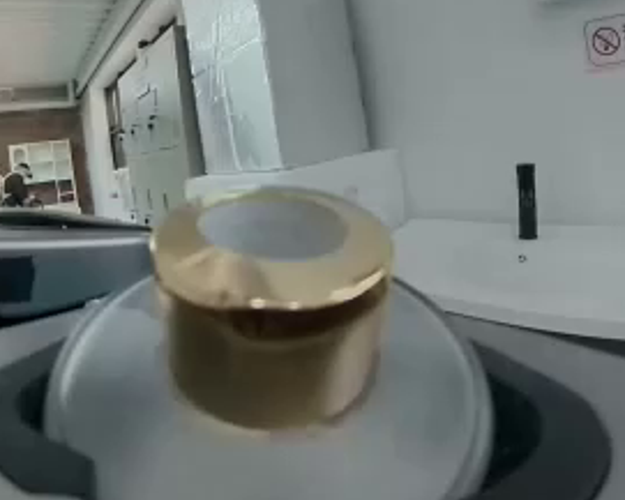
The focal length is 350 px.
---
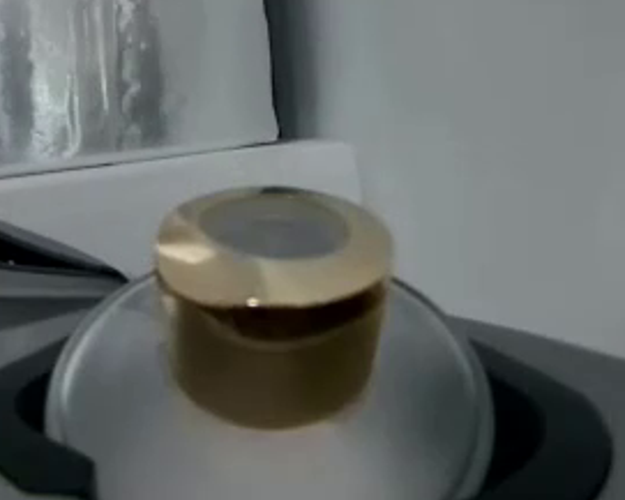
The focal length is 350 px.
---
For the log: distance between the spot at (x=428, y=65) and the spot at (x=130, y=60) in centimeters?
The direct distance between the spot at (x=428, y=65) and the spot at (x=130, y=60) works out to 25.3 centimetres.
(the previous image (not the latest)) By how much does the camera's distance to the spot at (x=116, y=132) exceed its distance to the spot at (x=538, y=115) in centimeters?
The front-to-back separation from the spot at (x=538, y=115) back to the spot at (x=116, y=132) is 251.5 centimetres.
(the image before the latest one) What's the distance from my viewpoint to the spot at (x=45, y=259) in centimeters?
The camera's distance to the spot at (x=45, y=259) comes out to 12.0 centimetres.
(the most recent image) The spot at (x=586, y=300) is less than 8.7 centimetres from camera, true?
No.
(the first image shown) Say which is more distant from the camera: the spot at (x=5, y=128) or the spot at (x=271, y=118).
Of the spot at (x=5, y=128) and the spot at (x=271, y=118), the more distant from the viewpoint is the spot at (x=5, y=128).
